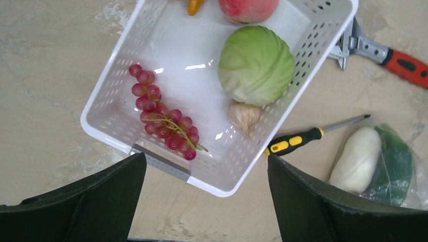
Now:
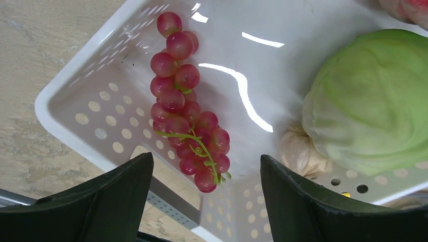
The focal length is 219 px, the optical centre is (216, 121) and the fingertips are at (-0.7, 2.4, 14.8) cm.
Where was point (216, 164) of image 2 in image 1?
[186, 133]
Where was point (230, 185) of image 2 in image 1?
[215, 163]
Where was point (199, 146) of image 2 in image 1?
[171, 125]
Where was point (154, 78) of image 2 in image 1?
[137, 99]
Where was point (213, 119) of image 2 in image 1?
[178, 112]
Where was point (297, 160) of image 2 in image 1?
[236, 116]
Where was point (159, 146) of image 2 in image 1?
[152, 140]
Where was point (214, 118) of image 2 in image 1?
[179, 111]
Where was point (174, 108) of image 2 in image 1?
[150, 108]
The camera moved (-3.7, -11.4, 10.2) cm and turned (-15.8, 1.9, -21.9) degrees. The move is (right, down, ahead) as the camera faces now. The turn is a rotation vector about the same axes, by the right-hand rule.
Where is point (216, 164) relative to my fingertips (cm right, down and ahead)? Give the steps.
Match in image 1: (186, 133)
Lens distortion: small
Without the rotation = (186, 133) rotated by (15.8, -1.9, 21.9) degrees = (187, 59)
Parallax in y = 59 - 164 = -105 px
Pixels from centre = 59 - 121 = -62 px
Depth = (focal length * move down - pixels from centre * move ahead) / parallax = (219 * (-11.4) - (-62) * 10.2) / (-105) = (-2496.6 - (-632.4)) / (-105) = -1864.2 / (-105) = 17.8 cm
Right of the camera = (x - centre x) * depth / focal length = (216 - 216) * 17.8 / 219 = 0.0 cm
Down from the camera = (y - centre y) * depth / focal length = (164 - 121) * 17.8 / 219 = 3.5 cm
Offset = (right, down, depth) - fingertips = (0.0, 3.5, 17.8) - (-0.7, 2.4, 14.8) = (0.7, 1.1, 3.0) cm
Would the fingertips close on that exact spot? no
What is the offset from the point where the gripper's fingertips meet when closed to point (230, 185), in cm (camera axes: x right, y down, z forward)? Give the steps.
Match in image 1: (215, 163)
Lens distortion: small
Without the rotation = (215, 163) rotated by (15.8, -1.9, 21.9) degrees = (204, 99)
Parallax in y = 99 - 185 = -86 px
Pixels from centre = 99 - 121 = -22 px
Depth = (focal length * move down - pixels from centre * move ahead) / parallax = (219 * (-11.4) - (-22) * 10.2) / (-86) = (-2496.6 - (-224.4)) / (-86) = -2272.2 / (-86) = 26.4 cm
Right of the camera = (x - centre x) * depth / focal length = (230 - 216) * 26.4 / 219 = 1.7 cm
Down from the camera = (y - centre y) * depth / focal length = (185 - 121) * 26.4 / 219 = 7.7 cm
Offset = (right, down, depth) - fingertips = (1.7, 7.7, 26.4) - (-0.7, 2.4, 14.8) = (2.4, 5.3, 11.6) cm
Would the fingertips close on that exact spot? no
